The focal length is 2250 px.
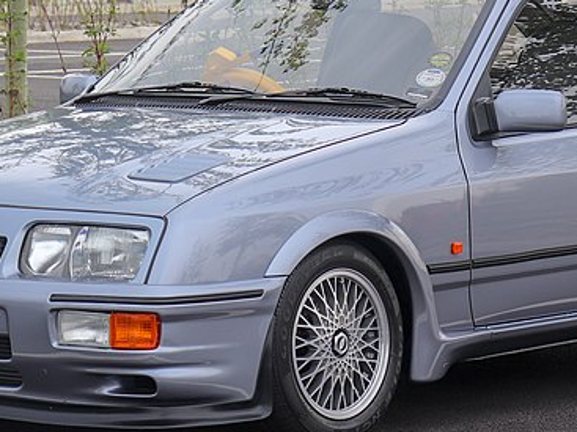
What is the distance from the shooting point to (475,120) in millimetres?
7143

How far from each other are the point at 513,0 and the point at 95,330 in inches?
79.5

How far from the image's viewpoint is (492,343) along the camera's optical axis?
717 centimetres

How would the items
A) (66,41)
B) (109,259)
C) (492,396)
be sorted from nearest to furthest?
(109,259), (492,396), (66,41)

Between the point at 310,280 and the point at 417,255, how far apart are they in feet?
1.47

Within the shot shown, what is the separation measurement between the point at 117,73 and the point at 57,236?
1747 mm

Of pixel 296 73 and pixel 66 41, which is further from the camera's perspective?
pixel 66 41

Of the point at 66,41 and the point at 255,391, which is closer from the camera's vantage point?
the point at 255,391

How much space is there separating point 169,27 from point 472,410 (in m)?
1.85

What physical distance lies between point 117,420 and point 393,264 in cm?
107

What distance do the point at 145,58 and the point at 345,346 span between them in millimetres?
1712

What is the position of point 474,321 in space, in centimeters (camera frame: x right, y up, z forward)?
(58, -33, 710)

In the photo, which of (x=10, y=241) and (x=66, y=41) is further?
(x=66, y=41)

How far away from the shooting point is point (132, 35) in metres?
31.0

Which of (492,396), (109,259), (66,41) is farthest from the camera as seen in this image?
(66,41)

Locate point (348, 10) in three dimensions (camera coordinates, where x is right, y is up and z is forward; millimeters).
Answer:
(200, 690, 7548)

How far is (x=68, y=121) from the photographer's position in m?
7.46

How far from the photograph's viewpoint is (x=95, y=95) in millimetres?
7854

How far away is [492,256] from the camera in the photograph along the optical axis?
7.08 metres

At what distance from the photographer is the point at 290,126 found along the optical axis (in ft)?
23.1

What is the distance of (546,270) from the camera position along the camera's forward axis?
725 cm

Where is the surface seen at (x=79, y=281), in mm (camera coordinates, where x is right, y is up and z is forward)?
(-582, -184, 6315)

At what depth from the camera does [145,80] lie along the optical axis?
25.6 ft
